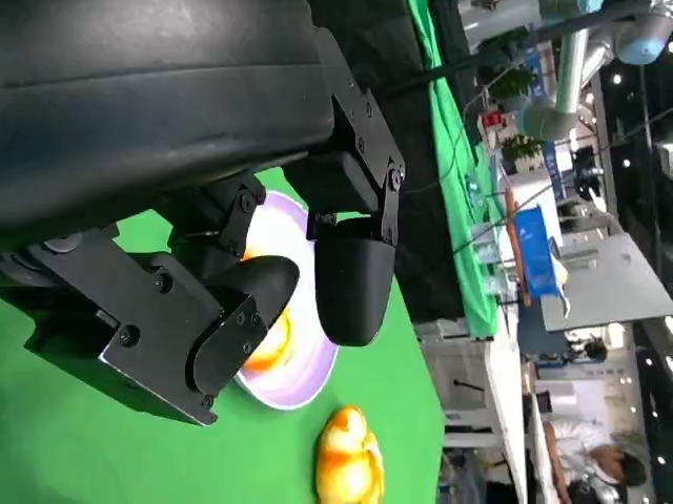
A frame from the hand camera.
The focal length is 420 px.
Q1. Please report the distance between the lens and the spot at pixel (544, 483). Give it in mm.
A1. Depth: 2410 mm.

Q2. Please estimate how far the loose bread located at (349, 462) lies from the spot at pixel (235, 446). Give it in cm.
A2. I'd say 13.0 cm.

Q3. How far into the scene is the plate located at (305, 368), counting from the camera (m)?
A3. About 0.406 m from the camera.

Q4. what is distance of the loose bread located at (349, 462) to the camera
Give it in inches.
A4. Roughly 15.4 in.

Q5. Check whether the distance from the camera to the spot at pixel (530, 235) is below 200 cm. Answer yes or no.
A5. yes

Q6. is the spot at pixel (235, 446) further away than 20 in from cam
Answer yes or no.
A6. no

